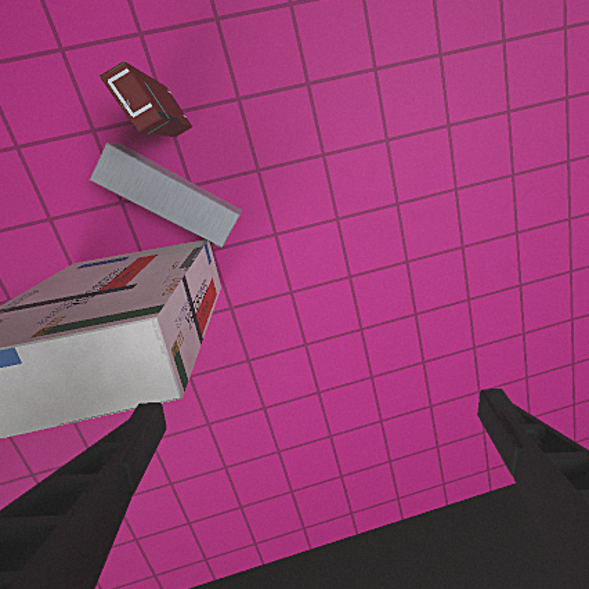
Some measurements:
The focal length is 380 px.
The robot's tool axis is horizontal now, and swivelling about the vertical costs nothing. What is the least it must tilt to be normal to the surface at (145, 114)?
90°
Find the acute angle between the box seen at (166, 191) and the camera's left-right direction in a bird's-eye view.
30°
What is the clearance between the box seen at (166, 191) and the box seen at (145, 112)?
2.5 cm
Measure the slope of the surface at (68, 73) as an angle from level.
0°
